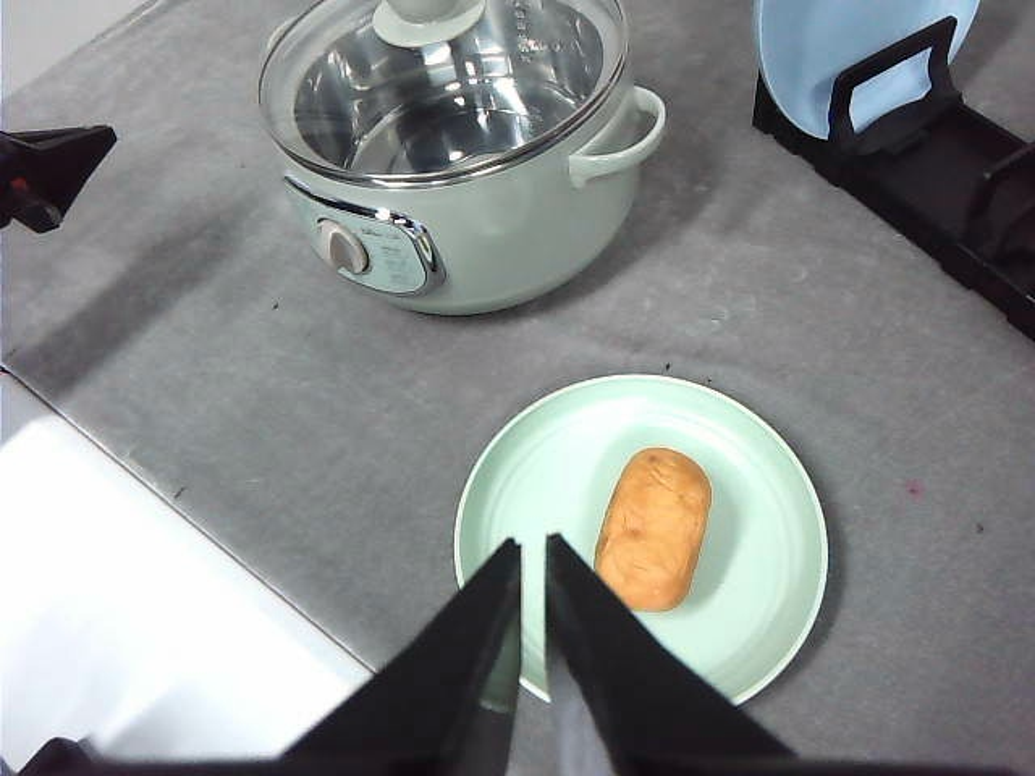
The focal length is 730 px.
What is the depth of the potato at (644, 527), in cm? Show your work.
Actual span ~ 4.9 cm
Edges: (605, 516), (700, 543)
Span in pixels = sqrt((700 - 605)**2 + (543 - 516)**2) = 99 px
Distance = focal length * actual span / span in pixels = 730 * 4.9 / 99 = 36.1 cm
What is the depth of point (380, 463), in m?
0.47
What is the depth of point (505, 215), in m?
0.43
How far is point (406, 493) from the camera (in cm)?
45.7
